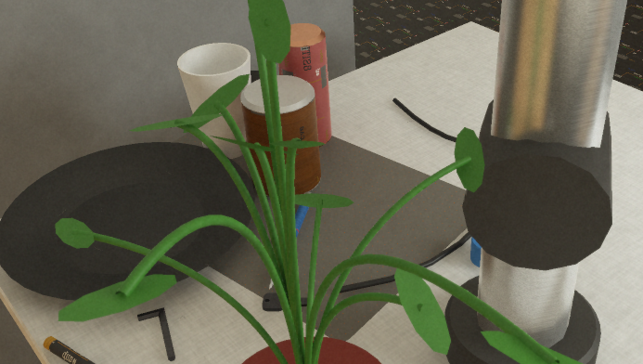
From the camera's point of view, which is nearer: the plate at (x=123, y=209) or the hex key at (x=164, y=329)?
The hex key.
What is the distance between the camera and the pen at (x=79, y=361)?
63.0 cm.
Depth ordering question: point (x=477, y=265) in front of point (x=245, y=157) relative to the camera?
No.
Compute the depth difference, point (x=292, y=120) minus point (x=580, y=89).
30.6 cm.
